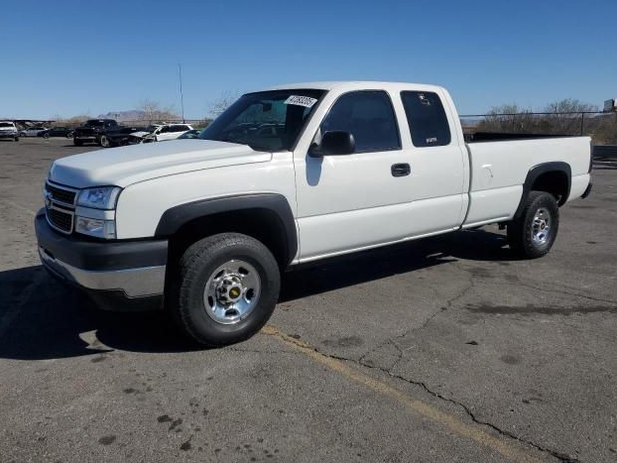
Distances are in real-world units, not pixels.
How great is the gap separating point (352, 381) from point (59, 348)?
2182 millimetres

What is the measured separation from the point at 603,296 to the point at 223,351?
141 inches

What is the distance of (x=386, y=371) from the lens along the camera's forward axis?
143 inches

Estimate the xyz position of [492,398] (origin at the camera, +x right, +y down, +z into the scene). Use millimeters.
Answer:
(1101, 997, 3273)

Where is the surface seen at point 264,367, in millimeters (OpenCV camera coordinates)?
(-299, 921, 3713)

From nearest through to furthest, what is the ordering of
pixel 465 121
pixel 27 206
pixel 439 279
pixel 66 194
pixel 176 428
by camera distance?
pixel 176 428 < pixel 66 194 < pixel 439 279 < pixel 27 206 < pixel 465 121

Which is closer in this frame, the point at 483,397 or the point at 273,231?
the point at 483,397

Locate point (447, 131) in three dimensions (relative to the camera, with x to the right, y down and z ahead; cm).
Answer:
(135, -97, 529)

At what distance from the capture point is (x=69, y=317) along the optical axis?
462cm

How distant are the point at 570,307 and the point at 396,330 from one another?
5.61 ft

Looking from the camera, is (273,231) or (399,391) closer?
(399,391)

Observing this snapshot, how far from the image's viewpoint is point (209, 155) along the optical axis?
399cm

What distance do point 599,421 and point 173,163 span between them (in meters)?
3.05

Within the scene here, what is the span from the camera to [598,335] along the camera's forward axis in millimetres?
4205

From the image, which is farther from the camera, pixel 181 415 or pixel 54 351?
pixel 54 351

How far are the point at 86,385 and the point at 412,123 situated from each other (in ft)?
11.2

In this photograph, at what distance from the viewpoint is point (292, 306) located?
16.2ft

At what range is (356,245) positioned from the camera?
15.2ft

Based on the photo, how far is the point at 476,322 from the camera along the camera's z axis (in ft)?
14.7

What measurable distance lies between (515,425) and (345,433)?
93 centimetres

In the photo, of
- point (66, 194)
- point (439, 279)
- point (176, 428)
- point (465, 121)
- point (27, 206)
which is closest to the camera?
point (176, 428)

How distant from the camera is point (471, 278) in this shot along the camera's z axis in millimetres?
5789

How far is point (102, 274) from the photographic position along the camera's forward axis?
3.42 meters
